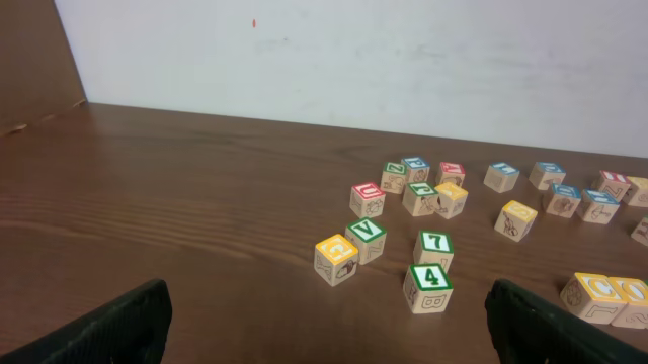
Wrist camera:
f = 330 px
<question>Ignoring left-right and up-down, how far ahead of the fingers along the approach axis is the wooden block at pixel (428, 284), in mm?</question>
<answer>138 millimetres.</answer>
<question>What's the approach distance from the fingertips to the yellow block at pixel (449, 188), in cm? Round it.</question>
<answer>29 centimetres.</answer>
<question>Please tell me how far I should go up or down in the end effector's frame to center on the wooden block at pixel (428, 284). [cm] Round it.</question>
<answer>Down 13 centimetres.</answer>
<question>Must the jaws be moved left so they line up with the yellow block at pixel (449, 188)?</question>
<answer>No.</answer>
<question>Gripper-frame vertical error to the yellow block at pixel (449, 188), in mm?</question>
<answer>Down 111 millimetres.</answer>
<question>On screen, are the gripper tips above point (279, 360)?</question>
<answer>Yes.</answer>
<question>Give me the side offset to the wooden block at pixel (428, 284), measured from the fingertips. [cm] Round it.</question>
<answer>Right 9 centimetres.</answer>
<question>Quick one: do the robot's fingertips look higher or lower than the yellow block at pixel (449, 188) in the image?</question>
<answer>Lower.</answer>
